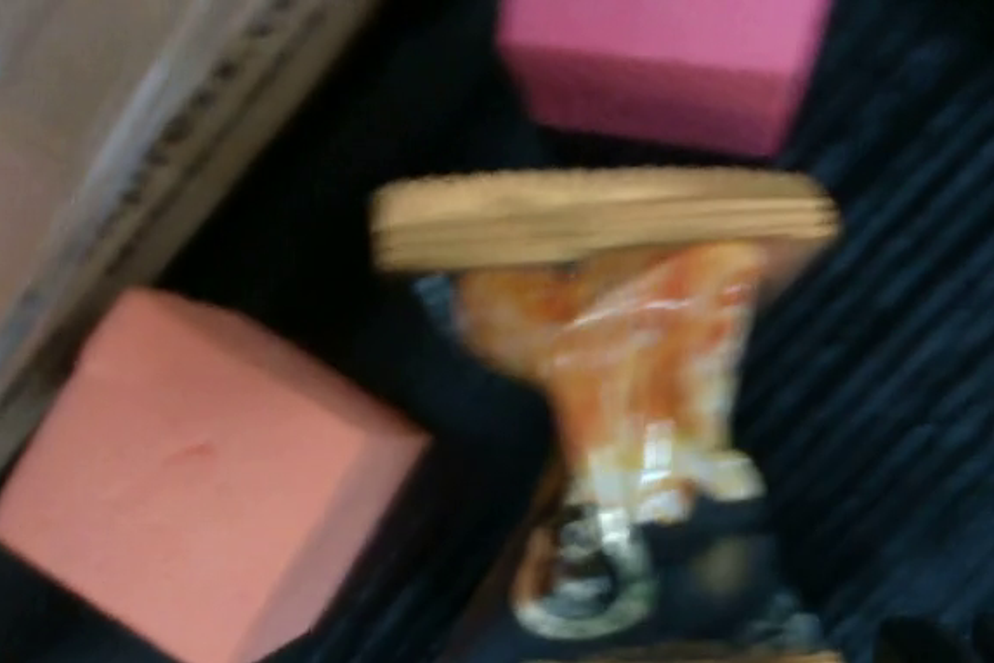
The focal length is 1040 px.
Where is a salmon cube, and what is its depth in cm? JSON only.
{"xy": [202, 478], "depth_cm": 12.6}
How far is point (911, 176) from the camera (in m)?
0.158
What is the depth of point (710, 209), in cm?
12.2
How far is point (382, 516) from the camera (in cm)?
16.2
